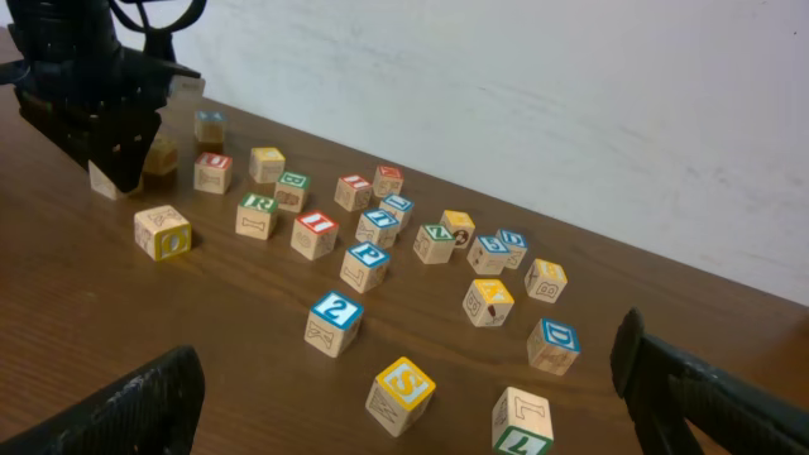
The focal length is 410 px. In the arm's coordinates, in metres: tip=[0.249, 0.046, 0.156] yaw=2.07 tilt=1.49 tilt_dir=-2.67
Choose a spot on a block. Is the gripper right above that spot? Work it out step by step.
Block: at (402, 387)
Where the gripper would land: below the picture
Gap right in the picture: about 0.036 m
Gap up in the picture: about 0.107 m
Picture right, in the arm's axes = (cos(yaw), sin(yaw)) = (cos(2.07), sin(2.07)) = (-0.479, 0.878)
Picture up, in the arm's axes = (-sin(yaw), cos(yaw)) = (-0.878, -0.479)
Move = gap right * picture right + gap up * picture up = 0.036 * (-0.479, 0.878) + 0.107 * (-0.878, -0.479) = (-0.111, -0.020) m
Target = tip + move = (0.249, 0.046) + (-0.111, -0.020) = (0.138, 0.026) m
Length of the move = sqrt((-0.111)^2 + (-0.020)^2) = 0.113 m
Lined up (within 0.02 m)? 0.113 >= 0.02, so no
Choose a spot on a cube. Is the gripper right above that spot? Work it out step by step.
Cube: at (161, 225)
Where the gripper would land: below the picture
Gap right in the picture: about -0.159 m
Gap up in the picture: about 0.208 m
Picture right, in the arm's axes = (cos(yaw), sin(yaw)) = (cos(2.07), sin(2.07)) = (-0.479, 0.878)
Picture up, in the arm's axes = (-sin(yaw), cos(yaw)) = (-0.878, -0.479)
Move = gap right * picture right + gap up * picture up = -0.159 * (-0.479, 0.878) + 0.208 * (-0.878, -0.479) = (-0.106, -0.239) m
Target = tip + move = (0.249, 0.046) + (-0.106, -0.239) = (0.143, -0.193) m
Length of the move = sqrt((-0.106)^2 + (-0.239)^2) = 0.261 m
Lined up (within 0.02 m)? 0.261 >= 0.02, so no
